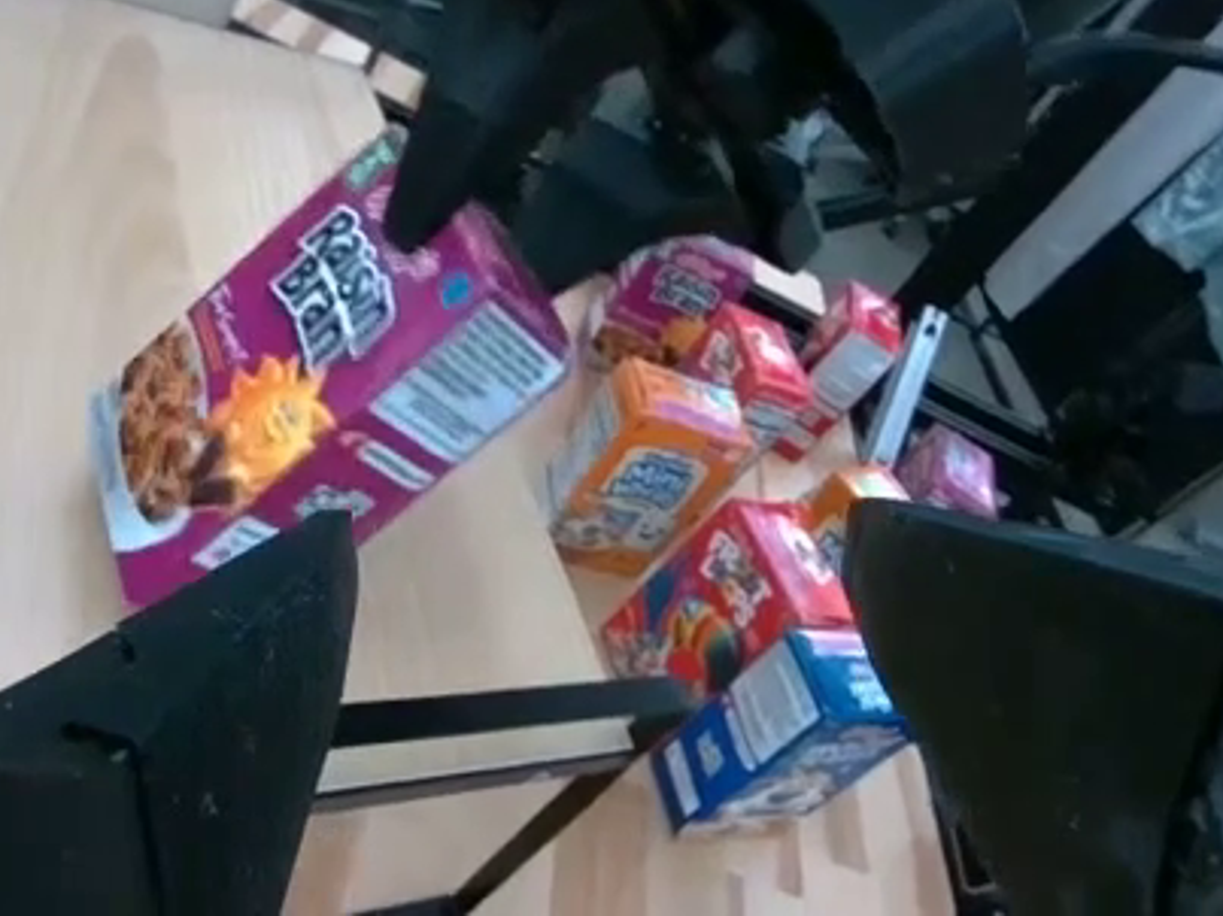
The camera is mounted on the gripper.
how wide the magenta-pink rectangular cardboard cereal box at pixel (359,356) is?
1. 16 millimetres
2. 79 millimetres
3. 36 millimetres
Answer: 2
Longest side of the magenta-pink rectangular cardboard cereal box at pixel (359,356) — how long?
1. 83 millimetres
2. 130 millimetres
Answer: 2
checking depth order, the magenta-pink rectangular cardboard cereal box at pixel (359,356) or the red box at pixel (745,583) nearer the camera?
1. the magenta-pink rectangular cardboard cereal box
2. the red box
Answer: 1
